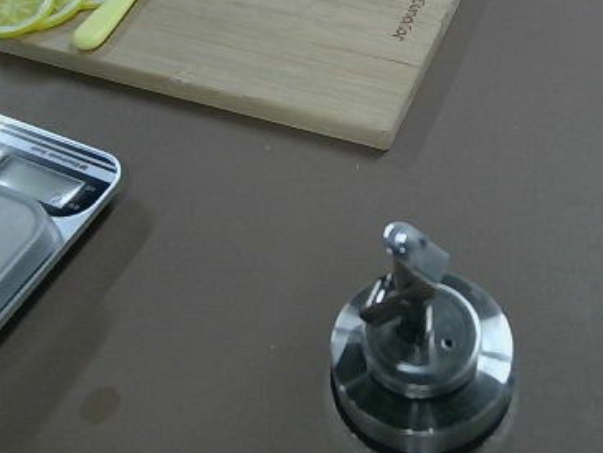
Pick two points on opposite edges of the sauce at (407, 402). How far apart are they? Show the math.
True size ≈ 5.0 cm
Opposite edges: (334, 402), (514, 402)
Size in pixels = 514 − 334 = 180 px
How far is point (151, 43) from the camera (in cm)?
52.3
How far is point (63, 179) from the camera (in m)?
0.439
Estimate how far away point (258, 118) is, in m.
0.497
